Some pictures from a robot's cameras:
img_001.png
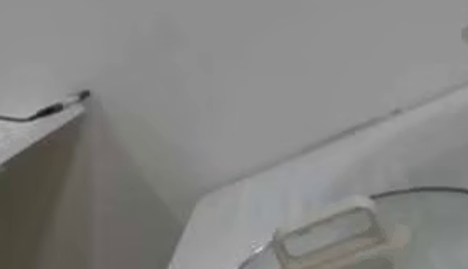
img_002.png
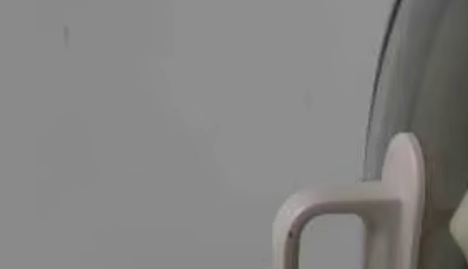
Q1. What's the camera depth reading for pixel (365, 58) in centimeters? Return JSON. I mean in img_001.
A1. {"value_cm": 77.3}

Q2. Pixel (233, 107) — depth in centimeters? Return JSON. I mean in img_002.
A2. {"value_cm": 50.8}

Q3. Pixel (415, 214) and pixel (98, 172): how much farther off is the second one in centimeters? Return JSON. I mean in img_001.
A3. {"value_cm": 37.3}

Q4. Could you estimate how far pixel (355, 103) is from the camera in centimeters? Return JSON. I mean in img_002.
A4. {"value_cm": 49.7}

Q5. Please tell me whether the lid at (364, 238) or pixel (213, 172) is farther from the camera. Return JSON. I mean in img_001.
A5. {"value": "pixel (213, 172)"}

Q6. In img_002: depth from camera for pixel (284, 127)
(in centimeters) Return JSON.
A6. {"value_cm": 50.8}

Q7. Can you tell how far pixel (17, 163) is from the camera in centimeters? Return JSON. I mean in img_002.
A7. {"value_cm": 51.7}

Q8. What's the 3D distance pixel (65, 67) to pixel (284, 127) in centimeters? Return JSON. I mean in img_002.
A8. {"value_cm": 20.9}

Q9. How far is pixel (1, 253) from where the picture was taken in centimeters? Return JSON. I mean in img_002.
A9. {"value_cm": 52.1}

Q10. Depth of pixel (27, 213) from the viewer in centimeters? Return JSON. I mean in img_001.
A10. {"value_cm": 88.7}

